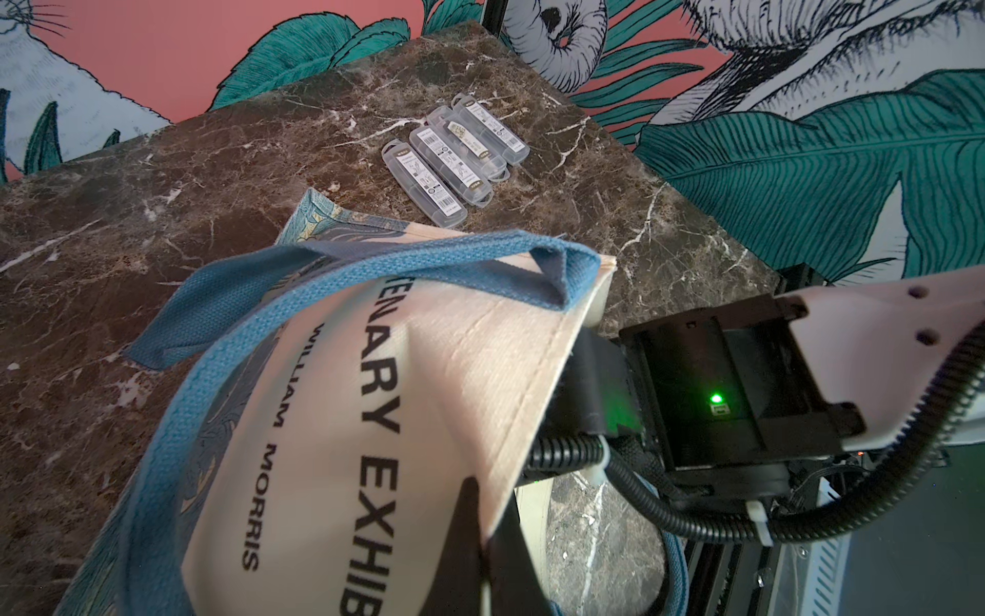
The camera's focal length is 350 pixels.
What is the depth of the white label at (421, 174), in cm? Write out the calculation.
Real span ≈ 9.7 cm
Opposite edges: (403, 154), (454, 212)
Apparent span = sqrt((454 - 403)^2 + (212 - 154)^2) = 77 px
Depth = focal length * real span / apparent span = 350 * 9.7 / 77 = 44.1 cm
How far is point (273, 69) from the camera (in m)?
0.456
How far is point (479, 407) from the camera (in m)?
0.093
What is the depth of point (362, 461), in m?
0.100
